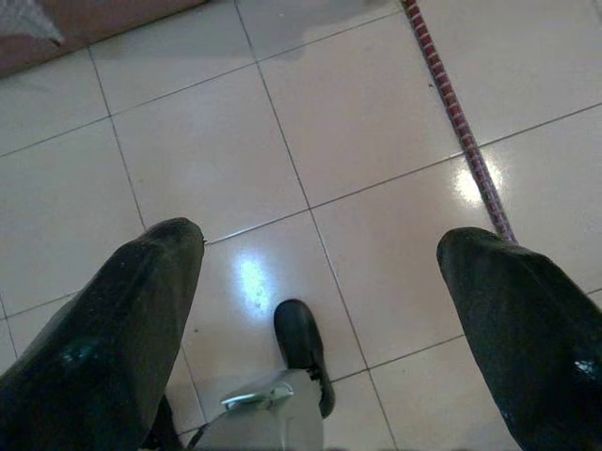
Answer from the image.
Give me the depth of the point at column 572, row 241.
(A) 43.8 in
(B) 79.2 in
(C) 24.2 in
Answer:
C
Check whether the distance from the camera to the point at column 191, row 413 exceeds 60 in.
(A) No
(B) Yes
Answer:
A
The point at column 416, row 44 is less than 15 in from camera, true?
(A) No
(B) Yes
Answer:
A
Let me know the depth of the point at column 547, row 147.
(A) 24.9 in
(B) 15.2 in
Answer:
A
Straight-line distance, the point at column 416, row 44 to the point at column 435, row 64?
(A) 3.4 in
(B) 2.0 in
Answer:
B
Straight-line distance, the point at column 52, row 43 to the point at column 243, row 118?
(A) 13.8 in
(B) 24.5 in
(C) 43.4 in
(D) 7.8 in
Answer:
A
